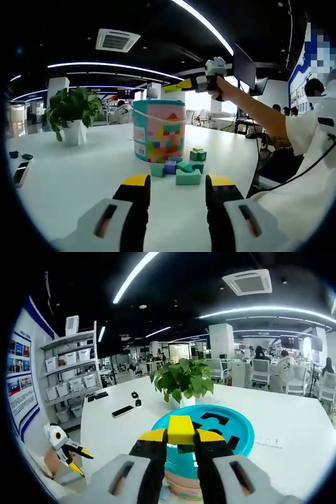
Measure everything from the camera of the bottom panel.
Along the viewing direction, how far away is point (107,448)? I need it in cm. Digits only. 34.5
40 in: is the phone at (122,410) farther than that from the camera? No
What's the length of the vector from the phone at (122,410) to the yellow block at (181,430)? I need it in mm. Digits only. 703
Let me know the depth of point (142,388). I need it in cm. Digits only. 124.8
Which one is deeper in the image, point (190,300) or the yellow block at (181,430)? point (190,300)
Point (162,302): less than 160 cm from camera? No
